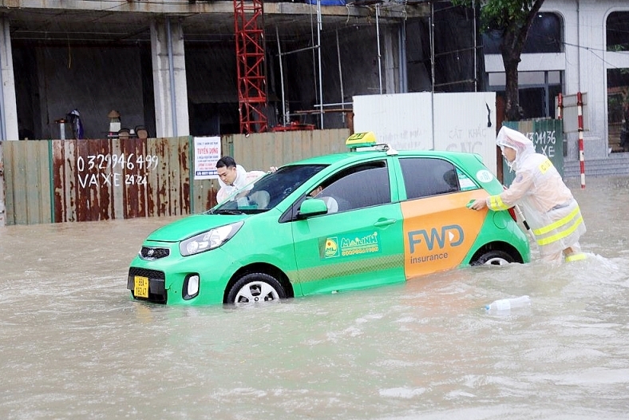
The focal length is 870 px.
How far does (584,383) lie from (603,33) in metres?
25.9

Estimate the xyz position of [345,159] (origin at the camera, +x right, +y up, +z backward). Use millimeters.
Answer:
(296, 488, -8392)

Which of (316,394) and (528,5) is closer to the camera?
(316,394)

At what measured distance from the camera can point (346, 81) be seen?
30.6 meters

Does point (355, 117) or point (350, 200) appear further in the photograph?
point (355, 117)

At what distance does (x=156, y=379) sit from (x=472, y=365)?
2069 mm

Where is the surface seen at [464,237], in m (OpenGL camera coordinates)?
(1.48, -0.27, -8.55)

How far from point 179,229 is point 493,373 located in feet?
11.2

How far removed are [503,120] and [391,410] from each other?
1950 cm

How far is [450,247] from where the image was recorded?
849 cm

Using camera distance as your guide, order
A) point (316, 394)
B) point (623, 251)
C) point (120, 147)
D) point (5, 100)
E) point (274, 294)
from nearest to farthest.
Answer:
point (316, 394) < point (274, 294) < point (623, 251) < point (120, 147) < point (5, 100)

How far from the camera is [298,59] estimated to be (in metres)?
33.1

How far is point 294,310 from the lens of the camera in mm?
7479

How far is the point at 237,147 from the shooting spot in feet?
60.7

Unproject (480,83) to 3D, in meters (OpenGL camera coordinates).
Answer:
(5.14, 3.91, -26.92)

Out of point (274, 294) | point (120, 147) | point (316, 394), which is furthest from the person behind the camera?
point (120, 147)

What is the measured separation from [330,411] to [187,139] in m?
13.9

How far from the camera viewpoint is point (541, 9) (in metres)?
28.0

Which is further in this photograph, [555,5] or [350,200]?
[555,5]

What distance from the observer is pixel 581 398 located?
500 centimetres

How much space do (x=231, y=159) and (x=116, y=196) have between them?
8.31 m

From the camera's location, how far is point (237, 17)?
24.4 m

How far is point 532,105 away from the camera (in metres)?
28.7
